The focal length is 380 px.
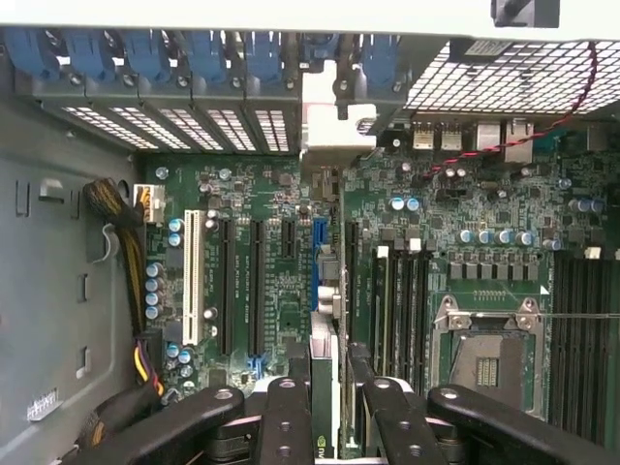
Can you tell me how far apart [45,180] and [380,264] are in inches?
7.16

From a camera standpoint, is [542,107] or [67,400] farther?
[542,107]

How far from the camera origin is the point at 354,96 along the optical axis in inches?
5.73

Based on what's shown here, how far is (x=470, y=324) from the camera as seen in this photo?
25.5 cm

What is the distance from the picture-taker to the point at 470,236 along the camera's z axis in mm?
255

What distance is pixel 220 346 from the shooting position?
251 millimetres

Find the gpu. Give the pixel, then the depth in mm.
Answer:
(325, 387), 130 mm

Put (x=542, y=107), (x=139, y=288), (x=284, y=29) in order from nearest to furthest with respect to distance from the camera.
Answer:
(x=284, y=29) < (x=542, y=107) < (x=139, y=288)

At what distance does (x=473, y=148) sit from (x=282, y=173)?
122mm

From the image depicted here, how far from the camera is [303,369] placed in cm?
12.5

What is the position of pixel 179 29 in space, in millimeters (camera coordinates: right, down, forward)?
(-36, -57, 104)

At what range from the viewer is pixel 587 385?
0.846 ft

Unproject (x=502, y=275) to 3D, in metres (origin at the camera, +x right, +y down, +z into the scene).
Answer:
(0.127, 0.025, 0.249)

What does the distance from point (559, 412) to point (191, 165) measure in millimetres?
300

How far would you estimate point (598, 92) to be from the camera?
0.602ft

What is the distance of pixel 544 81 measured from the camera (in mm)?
172

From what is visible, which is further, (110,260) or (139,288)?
(139,288)

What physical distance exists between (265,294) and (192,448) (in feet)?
0.546

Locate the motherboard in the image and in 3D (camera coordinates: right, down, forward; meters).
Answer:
[271, 252], at (-0.025, 0.010, 0.254)
